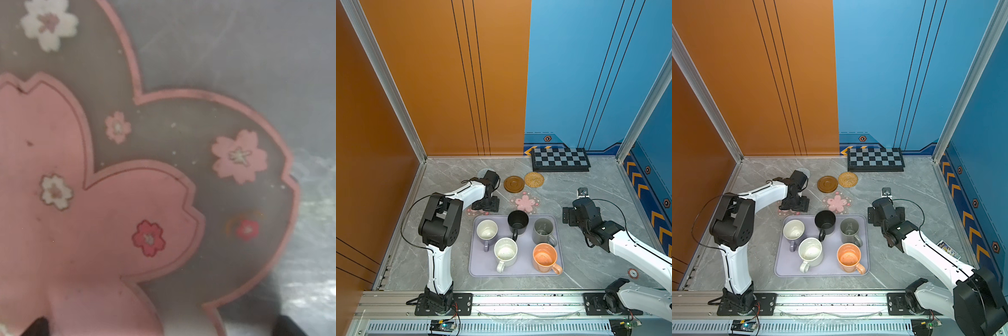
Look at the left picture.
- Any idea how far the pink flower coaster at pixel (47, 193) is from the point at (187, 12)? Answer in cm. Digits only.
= 6.5
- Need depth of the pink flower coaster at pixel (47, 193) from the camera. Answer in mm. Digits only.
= 91
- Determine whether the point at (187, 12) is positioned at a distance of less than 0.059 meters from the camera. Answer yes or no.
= no
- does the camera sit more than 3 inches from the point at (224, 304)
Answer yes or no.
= yes
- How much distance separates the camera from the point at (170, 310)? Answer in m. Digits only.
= 0.098
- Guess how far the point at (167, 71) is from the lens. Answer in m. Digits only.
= 0.080
